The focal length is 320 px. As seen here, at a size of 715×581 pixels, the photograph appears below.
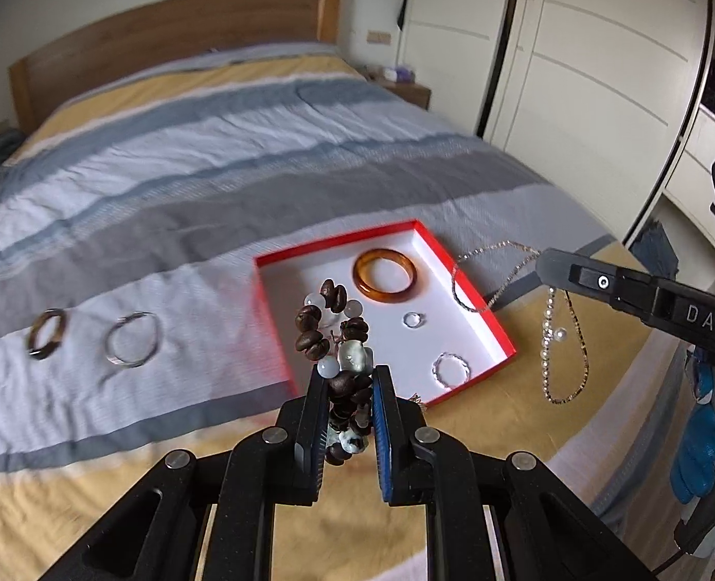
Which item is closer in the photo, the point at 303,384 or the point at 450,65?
the point at 303,384

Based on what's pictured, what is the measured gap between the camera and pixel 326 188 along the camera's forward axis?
1.565 feet

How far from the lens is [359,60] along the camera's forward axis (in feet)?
5.27

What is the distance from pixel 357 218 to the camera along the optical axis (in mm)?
431

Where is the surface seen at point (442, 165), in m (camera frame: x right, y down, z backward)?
(0.170, -0.248, -0.583)

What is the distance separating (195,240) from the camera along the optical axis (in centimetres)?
37.3

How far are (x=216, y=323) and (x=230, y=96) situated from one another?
925 mm

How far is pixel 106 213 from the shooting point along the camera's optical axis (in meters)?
0.40

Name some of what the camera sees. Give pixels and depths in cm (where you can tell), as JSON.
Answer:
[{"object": "dark bangle", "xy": [47, 333]}, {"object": "blue glove", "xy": [713, 447]}, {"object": "silver ring-like band", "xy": [451, 369]}, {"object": "silver bangle", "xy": [133, 340]}, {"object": "chain", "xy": [547, 334]}, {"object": "red box", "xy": [443, 261], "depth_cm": 35.8}]

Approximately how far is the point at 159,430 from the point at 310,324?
218 millimetres

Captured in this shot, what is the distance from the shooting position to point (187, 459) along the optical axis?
2.50 inches

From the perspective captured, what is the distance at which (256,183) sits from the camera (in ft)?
1.57

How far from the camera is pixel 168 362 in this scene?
26.3cm

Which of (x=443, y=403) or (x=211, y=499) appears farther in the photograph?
(x=443, y=403)

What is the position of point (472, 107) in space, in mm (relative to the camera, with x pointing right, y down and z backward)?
(610, -965, -1394)

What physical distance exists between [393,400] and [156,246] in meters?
0.39

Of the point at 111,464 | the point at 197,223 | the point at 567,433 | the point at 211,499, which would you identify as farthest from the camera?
the point at 197,223

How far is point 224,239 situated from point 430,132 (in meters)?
0.60
